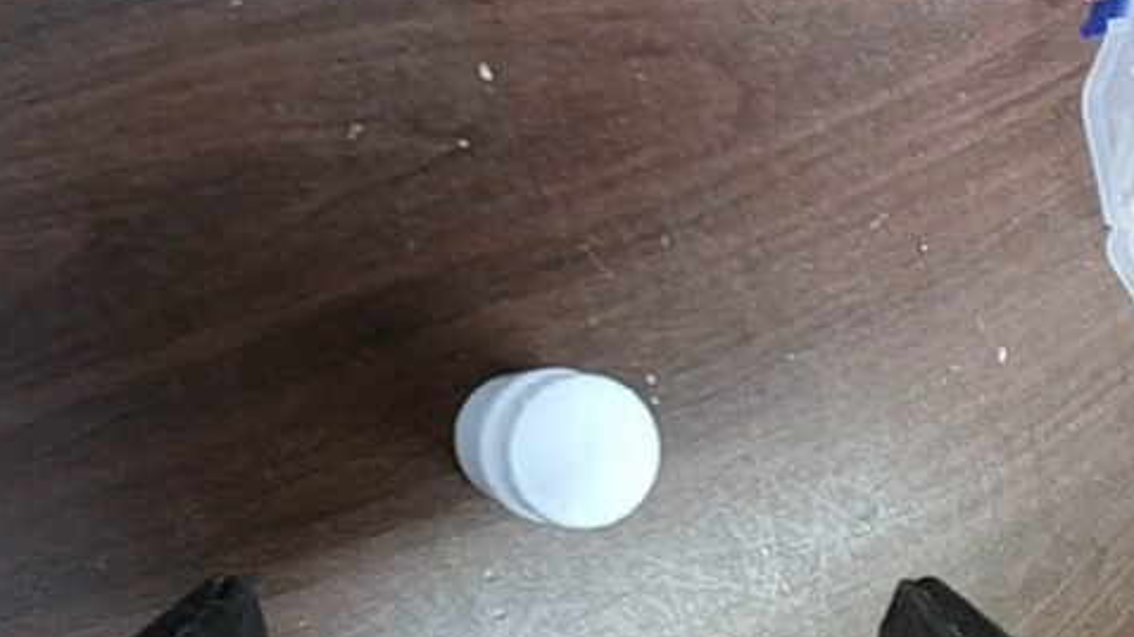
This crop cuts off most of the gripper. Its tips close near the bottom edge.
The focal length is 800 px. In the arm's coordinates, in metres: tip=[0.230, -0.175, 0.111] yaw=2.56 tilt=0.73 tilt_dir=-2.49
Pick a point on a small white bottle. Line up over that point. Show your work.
Small white bottle: pixel (555, 443)
Spot straight below the gripper: (460, 530)
Error right in the picture ≈ 0.008 m
Error up in the picture ≈ 0.024 m
Picture right, in the arm's axes = (cos(yaw), sin(yaw)) = (cos(2.56), sin(2.56)) = (-0.836, 0.549)
Picture up, in the arm's axes = (-sin(yaw), cos(yaw)) = (-0.549, -0.836)
Move = error right × picture right + error up × picture up = 0.008 × (-0.836, 0.549) + 0.024 × (-0.549, -0.836) = (-0.020, -0.016) m
Goal = tip + move = (0.230, -0.175) + (-0.020, -0.016) = (0.210, -0.191) m
Distance to move = √((-0.020)² + (-0.016)²) = 0.026 m
Lined up before moving (within 0.02 m)? 0.026 ≥ 0.02, so no
